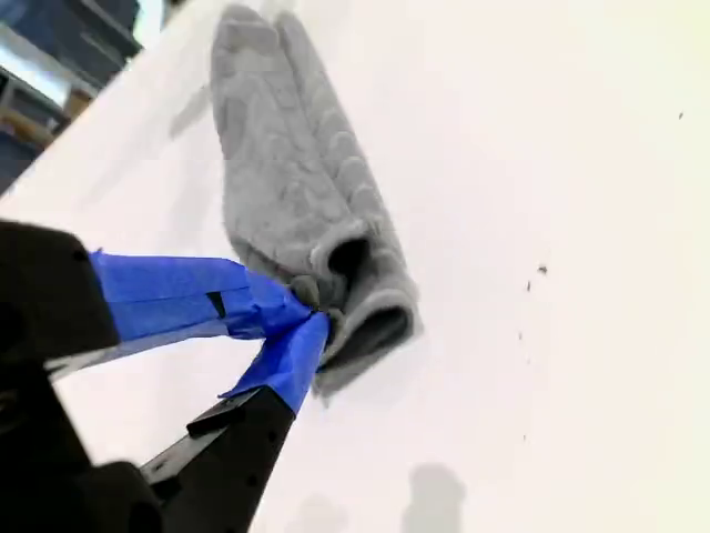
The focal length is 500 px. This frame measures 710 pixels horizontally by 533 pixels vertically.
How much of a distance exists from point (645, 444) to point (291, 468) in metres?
0.135

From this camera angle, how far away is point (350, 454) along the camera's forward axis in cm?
20.1

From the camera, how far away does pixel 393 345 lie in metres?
0.207

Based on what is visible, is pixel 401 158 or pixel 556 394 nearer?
pixel 556 394

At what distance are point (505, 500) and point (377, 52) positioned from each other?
241 mm

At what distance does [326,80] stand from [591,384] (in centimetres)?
22.8

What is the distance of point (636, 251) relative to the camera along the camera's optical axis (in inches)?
6.87

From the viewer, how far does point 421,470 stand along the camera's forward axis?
7.21 inches

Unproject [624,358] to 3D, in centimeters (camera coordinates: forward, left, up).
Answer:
(16.6, -8.7, -3.0)

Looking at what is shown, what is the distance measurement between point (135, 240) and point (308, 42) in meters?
0.195

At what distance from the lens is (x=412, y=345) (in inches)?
8.14

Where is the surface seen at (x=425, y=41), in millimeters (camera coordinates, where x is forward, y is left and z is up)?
(271, -36, 121)

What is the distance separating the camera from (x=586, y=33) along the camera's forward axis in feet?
0.686

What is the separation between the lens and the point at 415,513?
175 mm

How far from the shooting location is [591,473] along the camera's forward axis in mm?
157

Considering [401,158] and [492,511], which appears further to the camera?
[401,158]

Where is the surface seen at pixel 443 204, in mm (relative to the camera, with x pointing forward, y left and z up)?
(228, -38, 28)

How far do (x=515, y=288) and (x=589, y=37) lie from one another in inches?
4.30

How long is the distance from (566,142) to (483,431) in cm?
11.7

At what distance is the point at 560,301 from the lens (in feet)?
0.603
